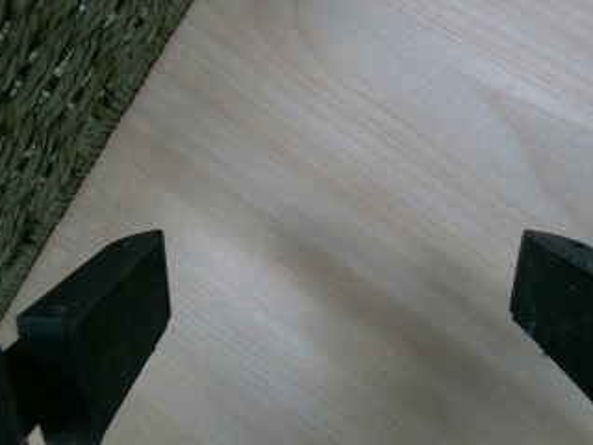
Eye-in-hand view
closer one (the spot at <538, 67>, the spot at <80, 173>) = the spot at <538, 67>
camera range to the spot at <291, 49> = 13.2 cm
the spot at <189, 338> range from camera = 14.3 cm
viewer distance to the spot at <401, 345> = 13.0 cm
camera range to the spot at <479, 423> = 12.6 cm
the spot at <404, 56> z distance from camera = 12.6 cm
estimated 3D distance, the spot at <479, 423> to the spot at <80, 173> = 15.7 cm
